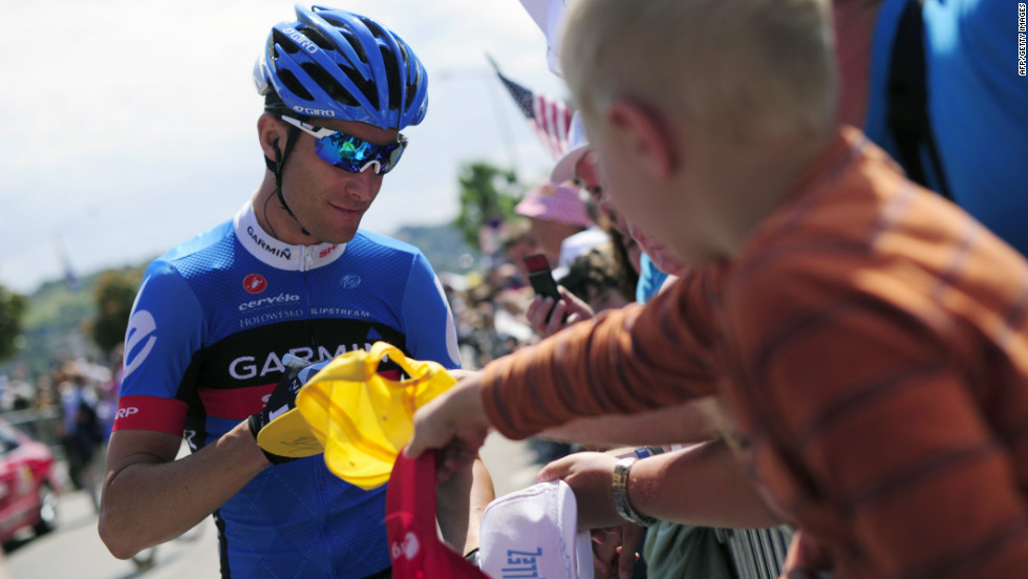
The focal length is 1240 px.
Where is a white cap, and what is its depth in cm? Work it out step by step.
Location: (572, 152)
Endpoints: (560, 181), (581, 115)
Apparent size = √((581 − 560)² + (181 − 115)²) = 69 px
Physical size ≈ 16.0 cm
Distance from the camera = focal length × physical size ÷ apparent size = 1240 × 16.0 ÷ 69 = 287.5 cm
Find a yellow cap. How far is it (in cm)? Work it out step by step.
Location: (356, 413)
Endpoints: (274, 453), (444, 369)
Apparent size = √((444 − 274)² + (453 − 369)²) = 190 px
Physical size ≈ 23.1 cm
Distance from the camera = focal length × physical size ÷ apparent size = 1240 × 23.1 ÷ 190 = 150.8 cm
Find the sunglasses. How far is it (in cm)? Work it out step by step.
Location: (351, 149)
Endpoints: (282, 120), (399, 162)
Apparent size = √((399 − 282)² + (162 − 120)²) = 124 px
Physical size ≈ 18.8 cm
Distance from the camera = focal length × physical size ÷ apparent size = 1240 × 18.8 ÷ 124 = 188.0 cm
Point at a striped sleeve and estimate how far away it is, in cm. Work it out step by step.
Location: (611, 364)
Endpoints: (487, 410), (713, 324)
Apparent size = √((713 − 487)² + (410 − 324)²) = 242 px
Physical size ≈ 23.9 cm
Distance from the camera = focal length × physical size ÷ apparent size = 1240 × 23.9 ÷ 242 = 122.5 cm
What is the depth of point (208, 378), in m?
1.815
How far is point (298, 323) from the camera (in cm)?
186.7
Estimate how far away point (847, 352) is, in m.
1.025
